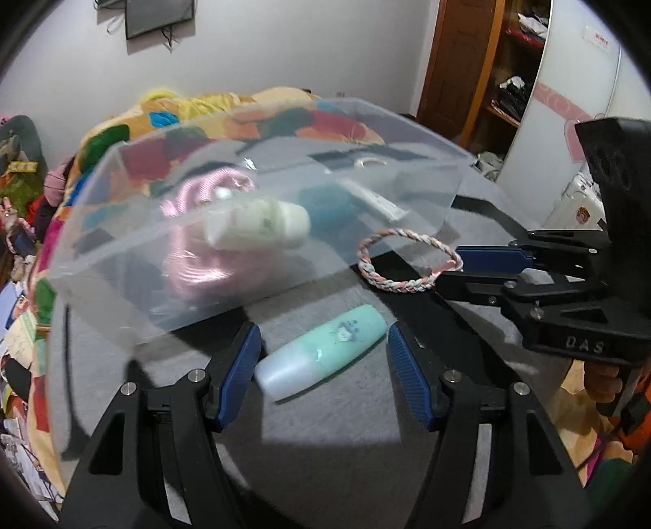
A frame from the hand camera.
(1) How wide does the mint green bottle at pixel (x=322, y=352) measure?
Solution: Roughly 0.025 m
(2) How far does the camera sit from the white bottle at pixel (x=260, y=226)?
Solution: Roughly 0.105 m
(3) The mint green bottle at pixel (x=322, y=352) — depth?
Solution: Roughly 0.113 m
